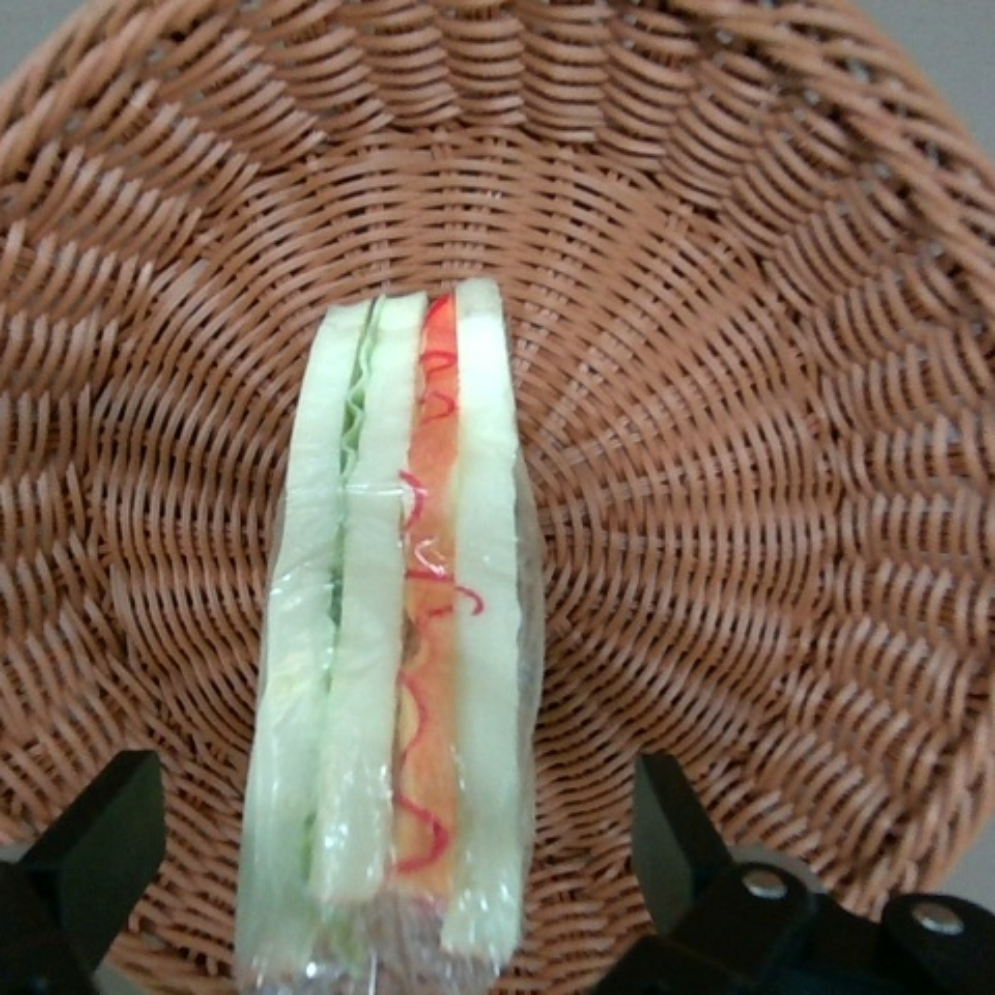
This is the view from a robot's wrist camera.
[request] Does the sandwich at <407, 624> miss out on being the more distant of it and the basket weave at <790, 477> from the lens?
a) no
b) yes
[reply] b) yes
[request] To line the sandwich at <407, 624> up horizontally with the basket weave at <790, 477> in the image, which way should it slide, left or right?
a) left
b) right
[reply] b) right
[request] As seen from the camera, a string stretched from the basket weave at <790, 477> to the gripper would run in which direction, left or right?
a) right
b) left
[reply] b) left
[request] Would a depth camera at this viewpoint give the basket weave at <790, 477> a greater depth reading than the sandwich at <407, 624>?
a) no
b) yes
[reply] b) yes
